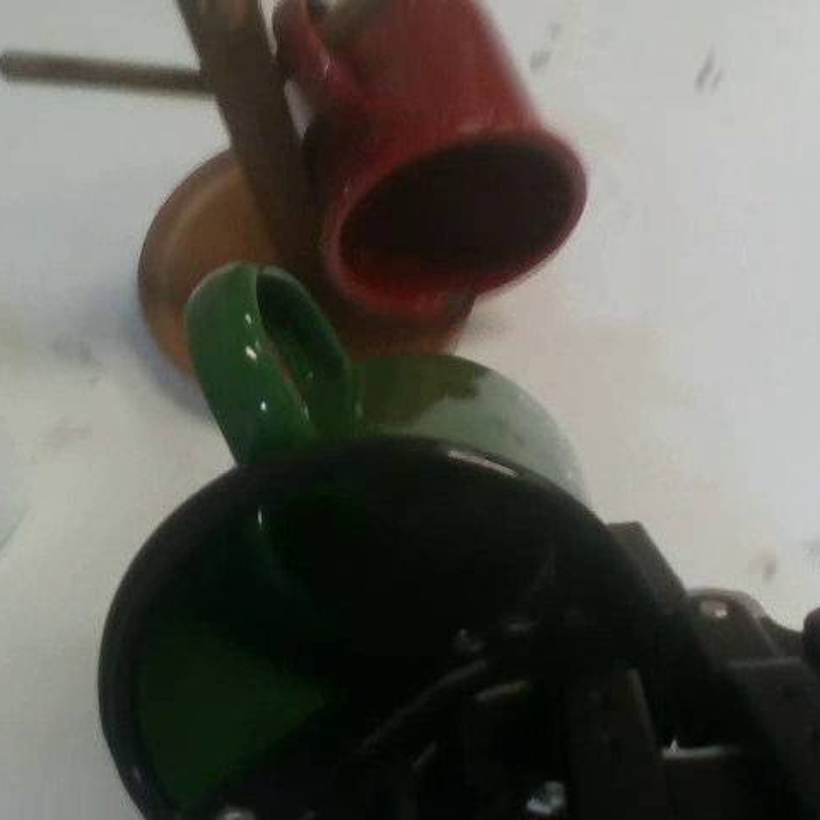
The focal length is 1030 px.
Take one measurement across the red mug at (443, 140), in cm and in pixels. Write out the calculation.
Actual size: about 7.9 cm
Endpoints: (311, 169), (538, 120)
Size in the image = sqrt((538 - 311)^2 + (169 - 120)^2) = 232 px
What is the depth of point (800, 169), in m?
0.476
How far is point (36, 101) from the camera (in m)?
0.523
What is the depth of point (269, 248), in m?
0.458
